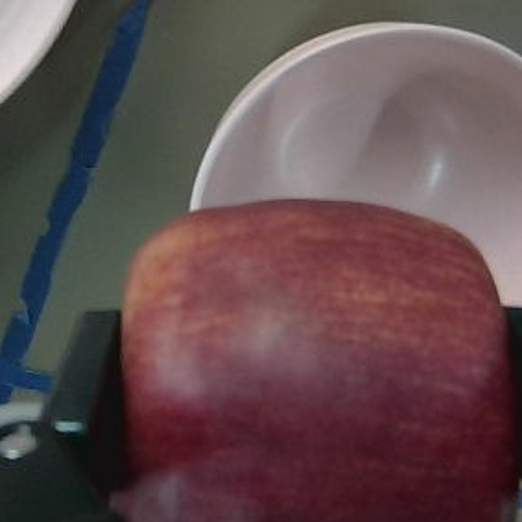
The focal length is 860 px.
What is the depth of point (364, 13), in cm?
28.6
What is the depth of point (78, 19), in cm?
27.7
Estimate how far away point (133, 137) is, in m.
0.294
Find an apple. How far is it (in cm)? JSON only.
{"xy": [316, 360], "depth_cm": 13.1}
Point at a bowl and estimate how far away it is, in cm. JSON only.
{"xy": [427, 120], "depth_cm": 30.3}
